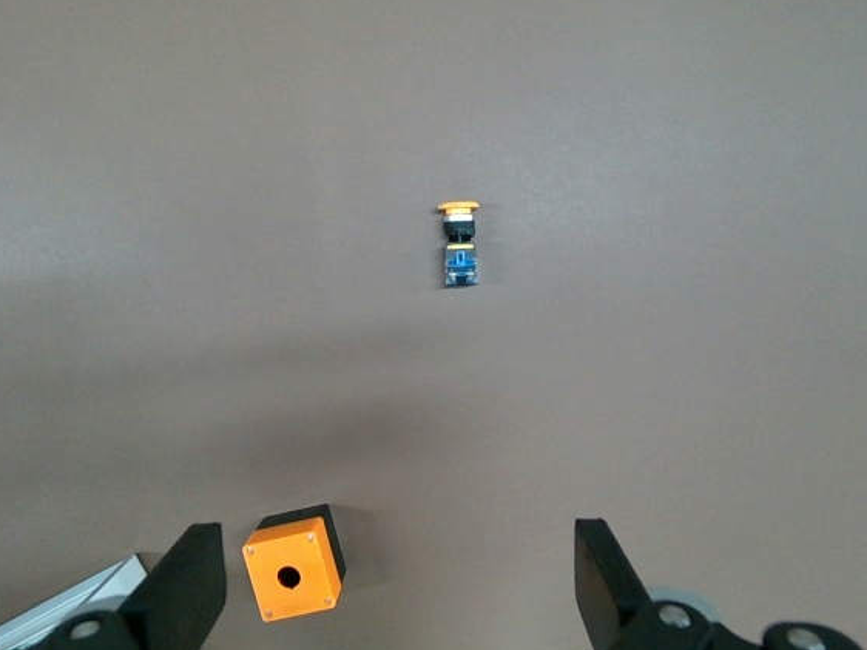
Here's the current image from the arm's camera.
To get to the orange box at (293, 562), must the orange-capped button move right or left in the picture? left
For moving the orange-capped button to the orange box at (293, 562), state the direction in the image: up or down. down
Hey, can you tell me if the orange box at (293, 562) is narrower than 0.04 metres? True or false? False.
